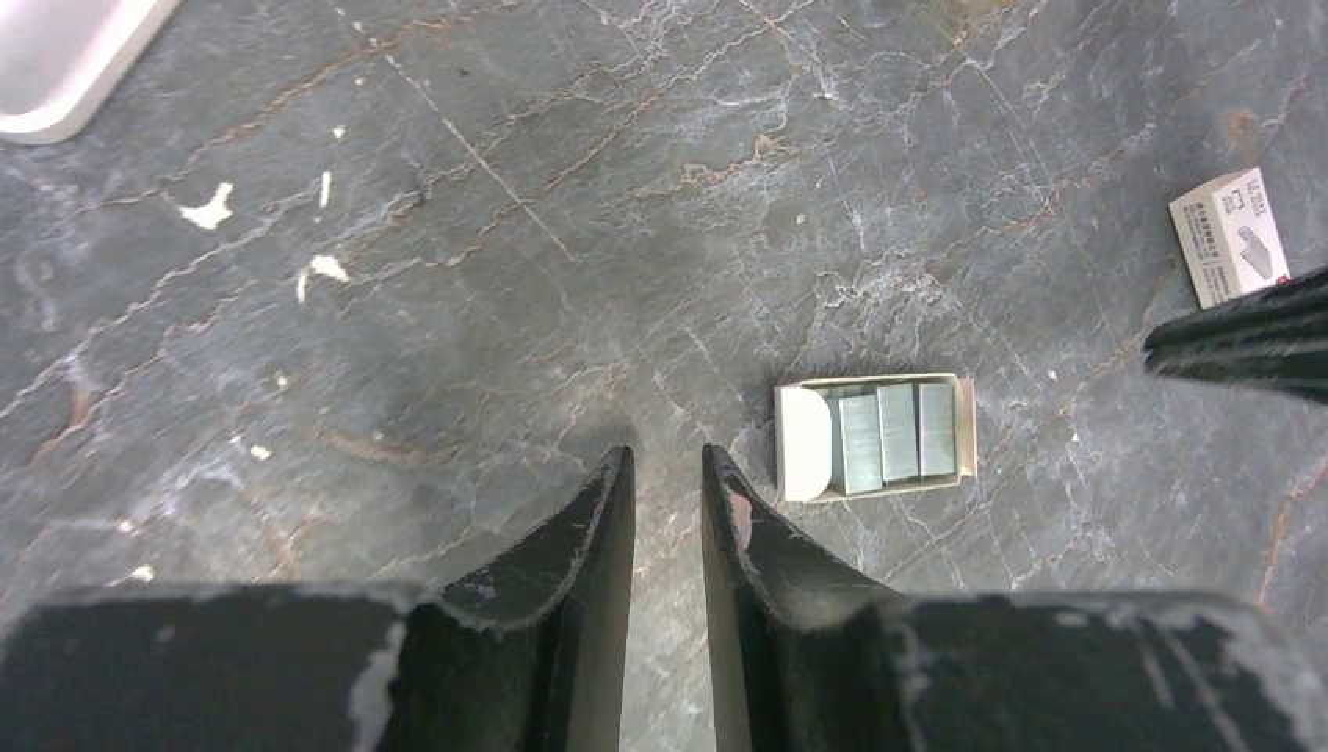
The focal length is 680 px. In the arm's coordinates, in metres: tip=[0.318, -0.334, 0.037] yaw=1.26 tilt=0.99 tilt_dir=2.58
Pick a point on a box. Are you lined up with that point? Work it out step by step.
Box: pixel (1219, 212)
Where the gripper would land if lowered vertically: (629, 456)
Offset right in the picture ≈ 0.214 m
Offset up in the picture ≈ 0.080 m
Picture right, in the arm's axes = (cos(yaw), sin(yaw)) = (cos(1.26), sin(1.26)) = (0.306, 0.952)
Picture up, in the arm's axes = (-sin(yaw), cos(yaw)) = (-0.952, 0.306)
Move = offset right × picture right + offset up × picture up = 0.214 × (0.306, 0.952) + 0.080 × (-0.952, 0.306) = (-0.011, 0.228) m
Goal = tip + move = (0.318, -0.334) + (-0.011, 0.228) = (0.307, -0.106) m
Distance to move = √((-0.011)² + 0.228²) = 0.228 m
Lined up (within 0.02 m)? 0.228 ≥ 0.02, so no
